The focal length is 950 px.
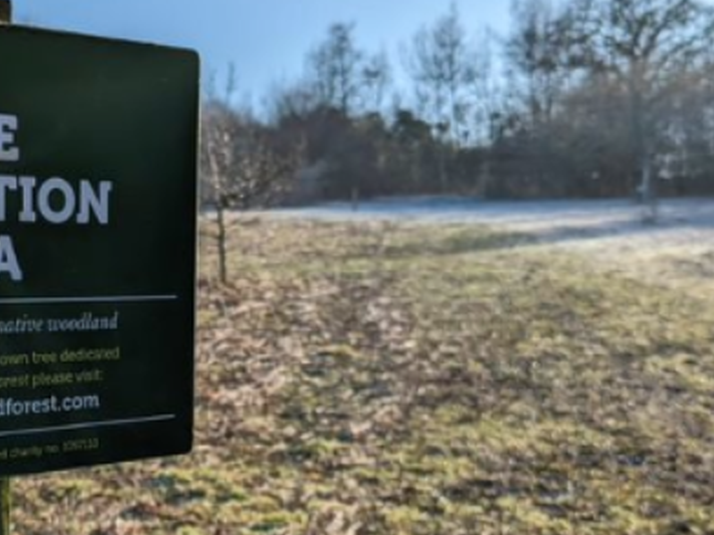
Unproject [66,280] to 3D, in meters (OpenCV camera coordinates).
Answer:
(-0.50, 0.02, 1.58)

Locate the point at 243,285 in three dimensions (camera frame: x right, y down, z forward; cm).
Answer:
(-146, 23, 1191)

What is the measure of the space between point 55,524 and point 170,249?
122 inches

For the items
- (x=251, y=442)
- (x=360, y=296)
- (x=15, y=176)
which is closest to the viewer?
(x=15, y=176)

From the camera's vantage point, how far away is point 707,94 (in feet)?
132

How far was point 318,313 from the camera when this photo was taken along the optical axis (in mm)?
10326

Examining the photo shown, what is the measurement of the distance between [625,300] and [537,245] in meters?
7.82

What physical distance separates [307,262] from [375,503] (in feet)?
34.1

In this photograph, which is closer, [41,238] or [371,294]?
[41,238]

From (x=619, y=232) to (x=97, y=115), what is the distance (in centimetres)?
2251

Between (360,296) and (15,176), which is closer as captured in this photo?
(15,176)

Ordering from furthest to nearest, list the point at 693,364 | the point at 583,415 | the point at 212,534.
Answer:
the point at 693,364 > the point at 583,415 > the point at 212,534

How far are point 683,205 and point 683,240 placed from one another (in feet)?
46.1

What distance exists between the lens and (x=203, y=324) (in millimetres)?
9349

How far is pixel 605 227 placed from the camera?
81.1ft

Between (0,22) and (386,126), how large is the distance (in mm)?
49735

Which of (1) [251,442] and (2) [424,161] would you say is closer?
(1) [251,442]

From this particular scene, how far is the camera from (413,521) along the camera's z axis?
470cm

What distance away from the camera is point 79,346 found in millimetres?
1605

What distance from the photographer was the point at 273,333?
9.13 meters

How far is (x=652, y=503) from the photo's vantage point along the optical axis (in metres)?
5.22

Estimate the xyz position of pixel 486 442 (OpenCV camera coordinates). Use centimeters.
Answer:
(79, 111, 609)

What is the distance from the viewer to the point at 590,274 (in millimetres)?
14250
